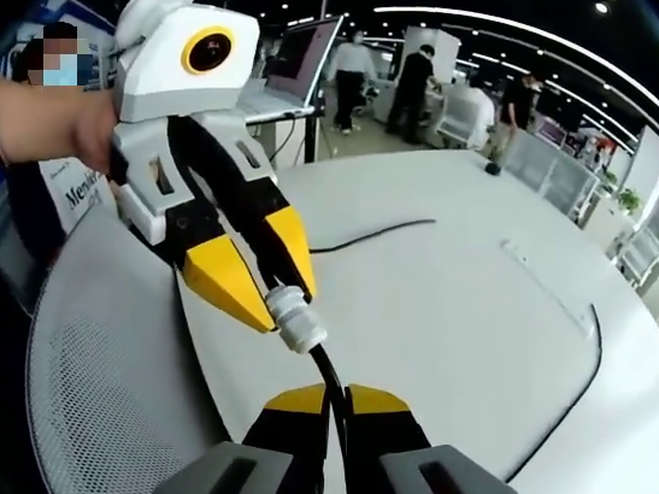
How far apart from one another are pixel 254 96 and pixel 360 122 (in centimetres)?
351.6

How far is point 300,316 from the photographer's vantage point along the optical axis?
11.0 cm

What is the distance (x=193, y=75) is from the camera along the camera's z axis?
0.312ft

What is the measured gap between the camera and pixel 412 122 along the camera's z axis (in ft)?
9.82

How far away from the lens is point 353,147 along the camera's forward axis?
2.78 metres

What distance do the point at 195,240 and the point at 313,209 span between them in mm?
379

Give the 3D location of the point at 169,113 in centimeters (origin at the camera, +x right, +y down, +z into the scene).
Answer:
(-8.8, -7.5, 10.6)

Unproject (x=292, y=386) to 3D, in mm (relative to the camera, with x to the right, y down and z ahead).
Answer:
(-39, 142, 232)

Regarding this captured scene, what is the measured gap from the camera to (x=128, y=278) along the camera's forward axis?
0.24 meters

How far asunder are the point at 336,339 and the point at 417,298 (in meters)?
0.13

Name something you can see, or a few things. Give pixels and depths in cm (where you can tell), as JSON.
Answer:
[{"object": "gland", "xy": [295, 319], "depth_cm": 10.9}, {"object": "cable", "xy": [329, 376]}]

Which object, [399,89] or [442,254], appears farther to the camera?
[399,89]

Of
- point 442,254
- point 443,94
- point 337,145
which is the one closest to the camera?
point 442,254

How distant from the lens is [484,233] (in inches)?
18.81

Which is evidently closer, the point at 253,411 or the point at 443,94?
the point at 253,411

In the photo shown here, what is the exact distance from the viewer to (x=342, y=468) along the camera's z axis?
0.556 ft

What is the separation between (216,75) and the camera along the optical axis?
106 mm

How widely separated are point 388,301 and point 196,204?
0.28m
